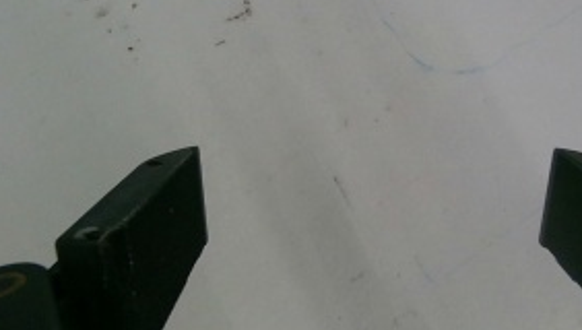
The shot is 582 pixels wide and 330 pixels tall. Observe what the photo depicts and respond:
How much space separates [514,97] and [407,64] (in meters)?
0.056

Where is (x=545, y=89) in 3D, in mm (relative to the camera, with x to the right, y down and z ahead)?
(129, -38, 213)

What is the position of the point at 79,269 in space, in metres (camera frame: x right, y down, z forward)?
(-0.030, 0.015, 0.069)

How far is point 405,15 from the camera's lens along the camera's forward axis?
0.217 metres

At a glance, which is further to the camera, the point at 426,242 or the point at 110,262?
the point at 426,242

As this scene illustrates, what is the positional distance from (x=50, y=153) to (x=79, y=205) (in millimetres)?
27

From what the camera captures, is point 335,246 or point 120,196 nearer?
point 120,196

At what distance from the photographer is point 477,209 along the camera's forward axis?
206 mm

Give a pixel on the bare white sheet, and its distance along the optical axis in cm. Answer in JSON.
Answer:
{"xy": [380, 106], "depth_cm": 21.2}

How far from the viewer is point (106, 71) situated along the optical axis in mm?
212

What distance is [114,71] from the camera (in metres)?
0.212

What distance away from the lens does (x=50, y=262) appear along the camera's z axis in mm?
202

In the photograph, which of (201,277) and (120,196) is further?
(201,277)

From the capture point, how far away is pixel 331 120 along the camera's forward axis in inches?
8.29

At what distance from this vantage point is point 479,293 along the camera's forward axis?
202 mm

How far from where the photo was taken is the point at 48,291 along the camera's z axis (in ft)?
0.216

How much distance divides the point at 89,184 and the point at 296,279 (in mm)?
100

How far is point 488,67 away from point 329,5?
0.085 m
